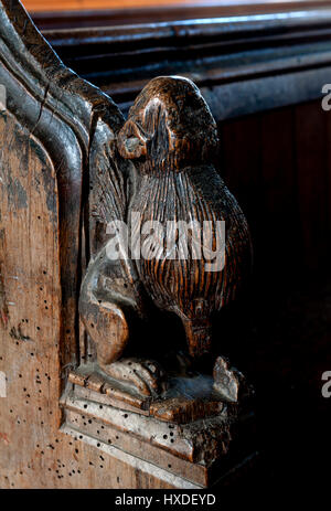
**What width must the gripper clear to close on the carved wooden bird figure at 161,204? I need it in millimetres.**
The breadth of the carved wooden bird figure at 161,204 is about 102 mm.

**Could you tell me how long the carved wooden bird figure at 161,204 is in the real world? I need it in millimetres.**
The estimate for the length of the carved wooden bird figure at 161,204 is 220 mm.

**What's the depth of the carved wooden bird figure at 161,204 in this frame? I need it in millimetres.**
The carved wooden bird figure at 161,204 lies at roughly 738 mm from the camera.

